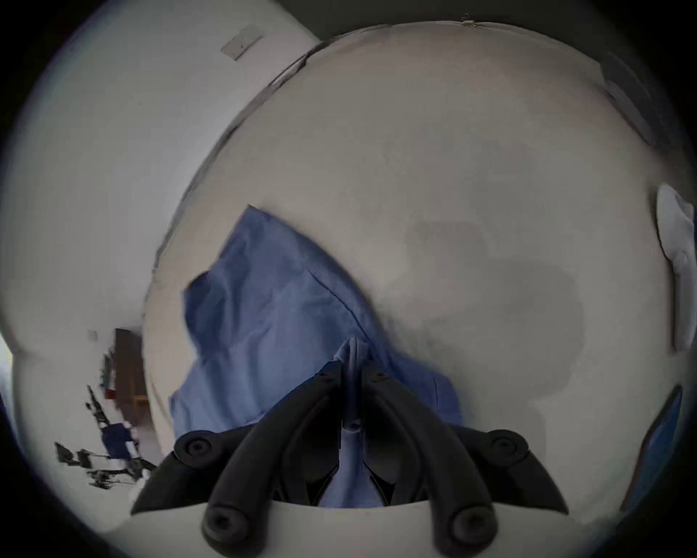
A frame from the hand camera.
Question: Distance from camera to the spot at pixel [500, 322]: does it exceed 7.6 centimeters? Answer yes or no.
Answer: yes

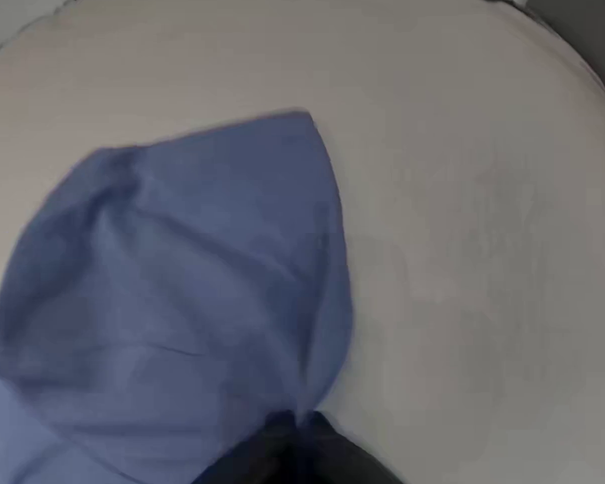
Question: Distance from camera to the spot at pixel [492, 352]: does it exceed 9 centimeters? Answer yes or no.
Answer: yes

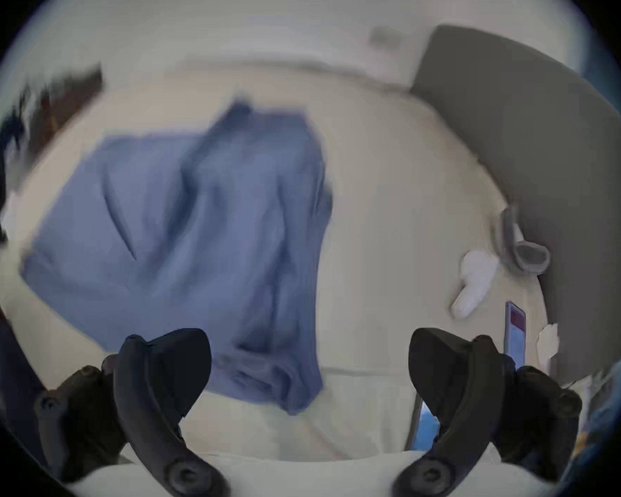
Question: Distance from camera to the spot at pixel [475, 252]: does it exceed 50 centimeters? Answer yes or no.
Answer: no

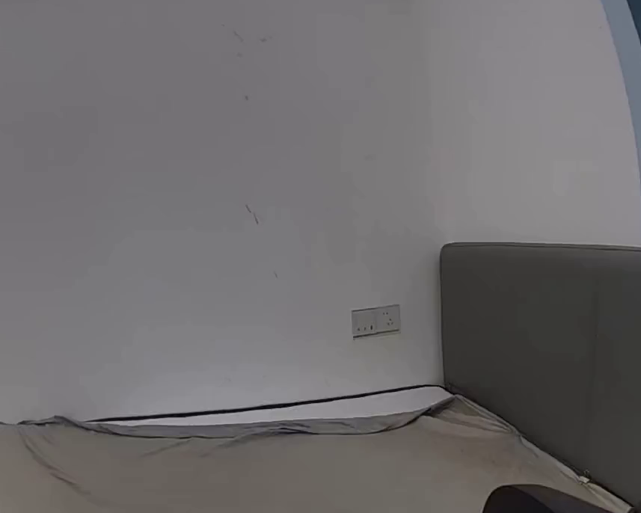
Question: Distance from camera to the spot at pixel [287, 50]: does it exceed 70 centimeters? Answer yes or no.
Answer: yes

